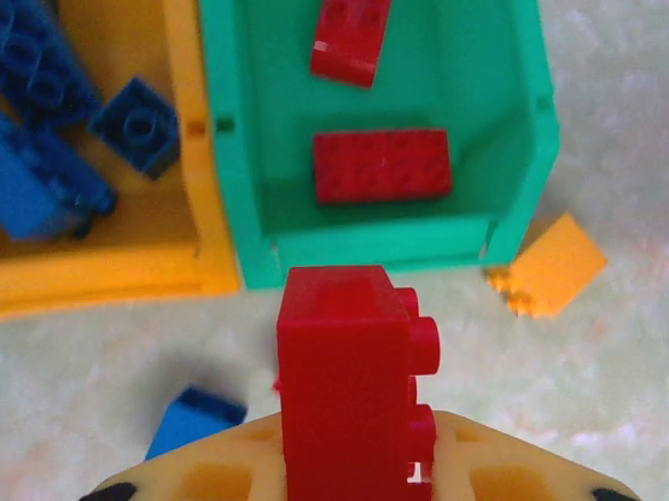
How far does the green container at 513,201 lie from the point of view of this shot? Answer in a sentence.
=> The depth is 186 mm.
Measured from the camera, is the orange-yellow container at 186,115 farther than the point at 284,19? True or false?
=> false
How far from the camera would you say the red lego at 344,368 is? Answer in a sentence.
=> I'd estimate 62 mm.
